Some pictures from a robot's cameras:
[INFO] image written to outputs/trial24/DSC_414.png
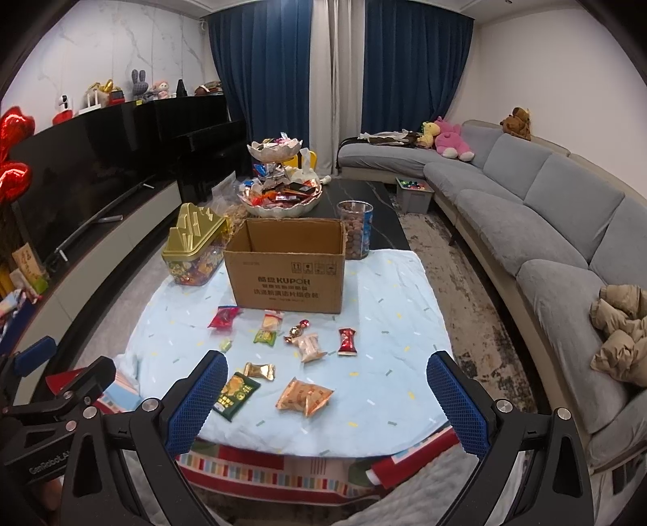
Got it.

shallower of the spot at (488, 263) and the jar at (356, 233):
the jar at (356, 233)
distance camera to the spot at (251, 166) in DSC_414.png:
2695mm
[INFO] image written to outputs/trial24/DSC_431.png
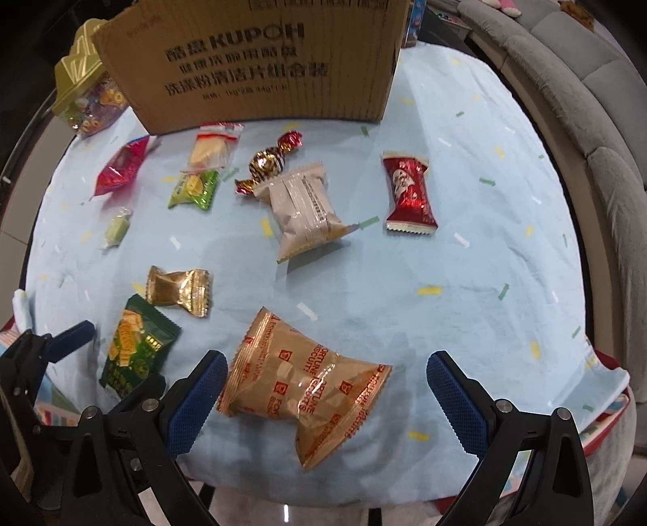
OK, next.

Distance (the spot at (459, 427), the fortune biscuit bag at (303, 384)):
70mm
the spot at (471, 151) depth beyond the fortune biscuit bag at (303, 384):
73mm
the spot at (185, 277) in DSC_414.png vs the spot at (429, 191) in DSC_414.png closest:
the spot at (185, 277) in DSC_414.png
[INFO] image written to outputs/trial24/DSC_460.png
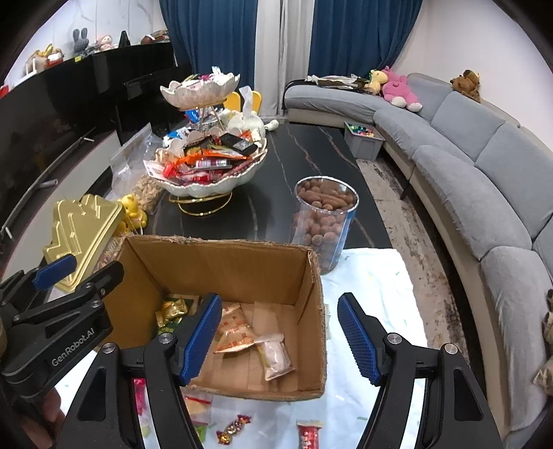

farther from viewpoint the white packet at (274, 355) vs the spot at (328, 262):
the spot at (328, 262)
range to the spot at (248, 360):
263mm
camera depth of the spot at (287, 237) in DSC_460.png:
431mm
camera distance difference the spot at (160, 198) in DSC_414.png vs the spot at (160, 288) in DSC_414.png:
837mm
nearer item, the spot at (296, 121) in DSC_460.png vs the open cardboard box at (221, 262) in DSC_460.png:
the open cardboard box at (221, 262) in DSC_460.png
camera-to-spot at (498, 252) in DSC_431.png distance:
157mm
